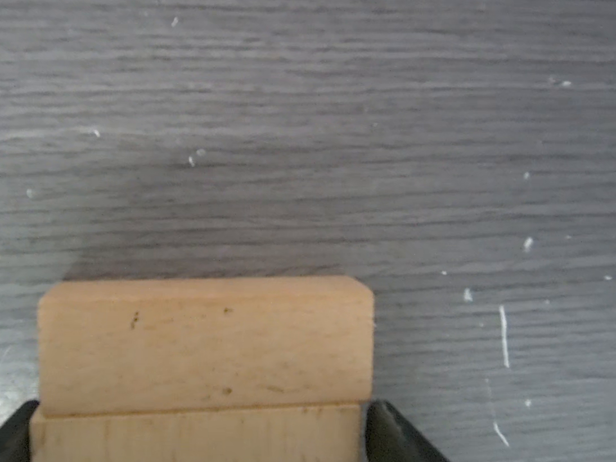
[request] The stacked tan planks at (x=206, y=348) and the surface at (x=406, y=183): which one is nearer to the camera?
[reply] Measured from the camera, the closer of the stacked tan planks at (x=206, y=348) and the surface at (x=406, y=183) is the stacked tan planks at (x=206, y=348).
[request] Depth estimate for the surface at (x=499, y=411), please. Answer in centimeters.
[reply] The surface at (x=499, y=411) has a depth from the camera of 12.5 cm.
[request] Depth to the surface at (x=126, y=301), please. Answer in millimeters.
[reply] The camera is separated from the surface at (x=126, y=301) by 76 mm.
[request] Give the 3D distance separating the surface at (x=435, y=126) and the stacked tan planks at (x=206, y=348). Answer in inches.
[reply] Taking depth into account, the surface at (x=435, y=126) and the stacked tan planks at (x=206, y=348) are 3.1 in apart.
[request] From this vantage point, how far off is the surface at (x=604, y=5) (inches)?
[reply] From the lens, the surface at (x=604, y=5) is about 4.7 in away.
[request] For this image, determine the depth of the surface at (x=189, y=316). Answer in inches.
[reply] The camera sees the surface at (x=189, y=316) at a depth of 3.2 in.
